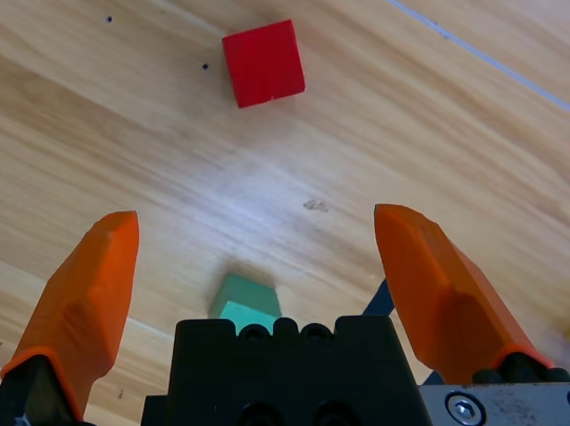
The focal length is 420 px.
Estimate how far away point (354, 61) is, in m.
0.268
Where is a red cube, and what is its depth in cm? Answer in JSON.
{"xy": [261, 55], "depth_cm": 22.9}
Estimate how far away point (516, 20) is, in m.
0.261
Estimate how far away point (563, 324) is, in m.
0.326
